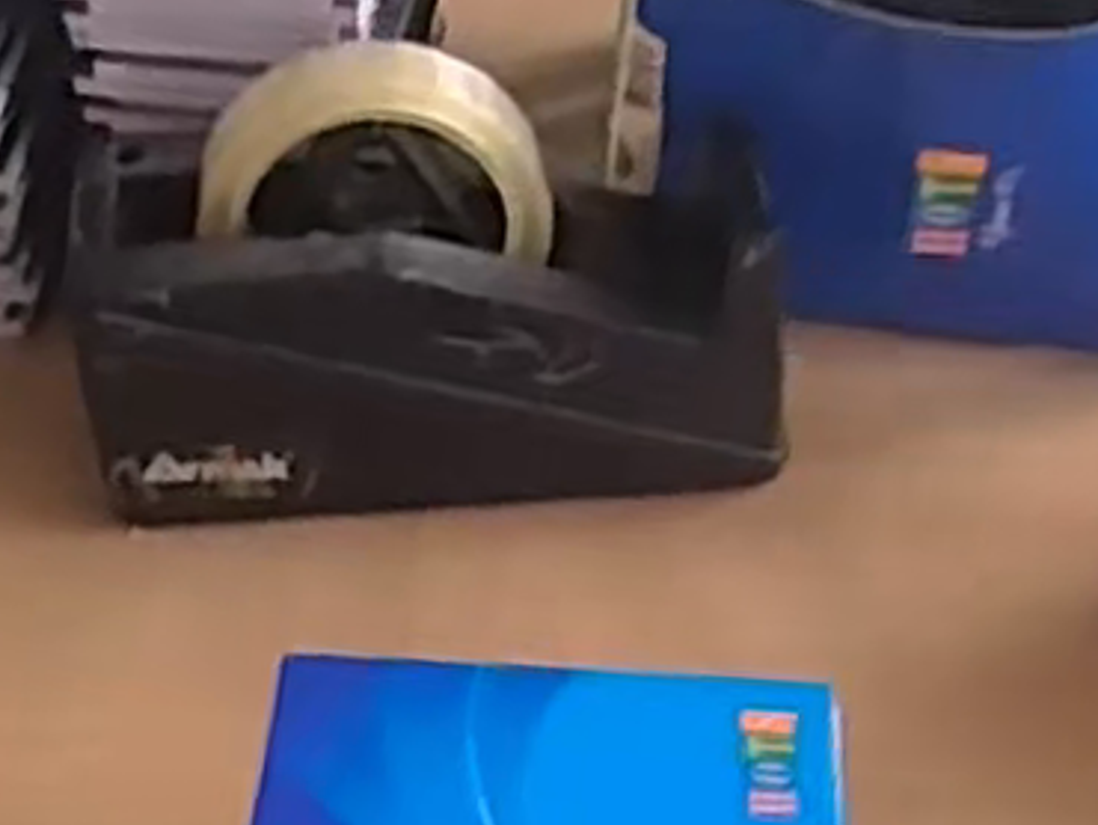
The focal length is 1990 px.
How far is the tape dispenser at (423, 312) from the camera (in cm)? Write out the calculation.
Edges: (66, 299), (774, 253)
Physical size ≈ 21.1 cm
Size in pixels = √((774 - 66)² + (299 - 253)²) = 709 px
Distance from the camera = focal length · physical size / size in pixels = 1990 · 21.1 / 709 = 59.2 cm
